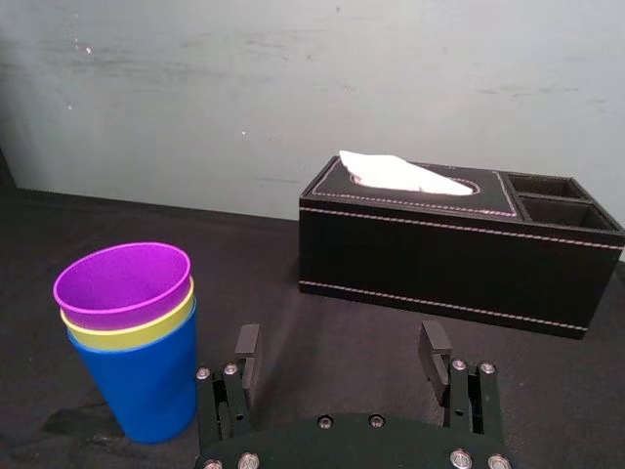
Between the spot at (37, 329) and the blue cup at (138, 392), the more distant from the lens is the spot at (37, 329).
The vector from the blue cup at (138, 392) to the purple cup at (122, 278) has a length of 6 centimeters.
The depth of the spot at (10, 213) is 50 centimeters.
